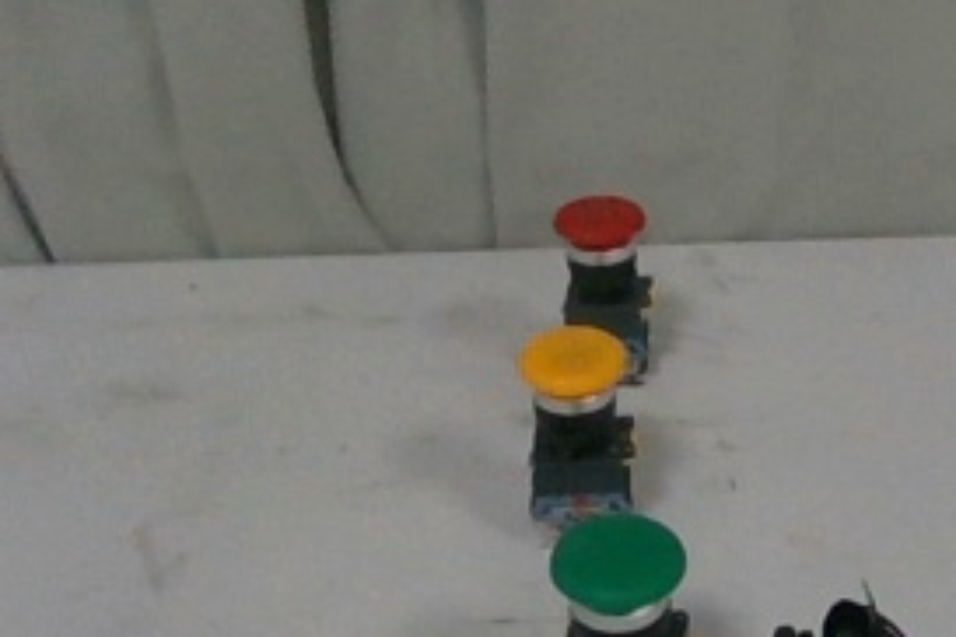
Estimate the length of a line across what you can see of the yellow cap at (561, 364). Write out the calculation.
Actual span ≈ 3.7 cm
Edge pixels: (520, 364), (625, 364)
Apparent span = 625 - 520 = 105 px
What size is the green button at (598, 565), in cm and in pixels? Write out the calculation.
Actual span ≈ 3.8 cm
Edge pixels: (551, 565), (684, 565)
Apparent span = 684 - 551 = 133 px
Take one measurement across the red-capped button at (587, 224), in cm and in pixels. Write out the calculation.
Actual span ≈ 3.7 cm
Edge pixels: (555, 224), (646, 224)
Apparent span = 646 - 555 = 91 px
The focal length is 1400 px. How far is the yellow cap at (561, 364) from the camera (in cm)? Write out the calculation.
Distance from the camera = focal length × actual span / apparent span = 1400 × 3.7 / 105 = 49.3 cm
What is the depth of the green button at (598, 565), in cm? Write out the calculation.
Distance from the camera = focal length × actual span / apparent span = 1400 × 3.8 / 133 = 40.0 cm
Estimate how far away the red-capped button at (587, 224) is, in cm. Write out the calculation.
Distance from the camera = focal length × actual span / apparent span = 1400 × 3.7 / 91 = 56.9 cm
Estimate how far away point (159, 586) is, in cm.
50.6
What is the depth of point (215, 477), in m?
0.561
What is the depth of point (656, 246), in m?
0.710
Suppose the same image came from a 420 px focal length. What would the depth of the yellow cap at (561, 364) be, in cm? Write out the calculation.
Distance from the camera = focal length × actual span / apparent span = 420 × 3.7 / 105 = 14.8 cm
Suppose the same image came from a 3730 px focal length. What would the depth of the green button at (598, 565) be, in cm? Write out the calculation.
Distance from the camera = focal length × actual span / apparent span = 3730 × 3.8 / 133 = 106.6 cm
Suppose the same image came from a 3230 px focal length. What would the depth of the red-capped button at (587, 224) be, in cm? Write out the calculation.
Distance from the camera = focal length × actual span / apparent span = 3230 × 3.7 / 91 = 131.3 cm
